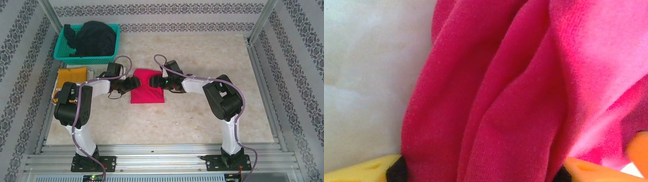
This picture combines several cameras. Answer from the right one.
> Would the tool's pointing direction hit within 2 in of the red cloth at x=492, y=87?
yes
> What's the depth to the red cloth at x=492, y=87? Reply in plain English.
The picture puts the red cloth at x=492, y=87 at a depth of 3.1 in.
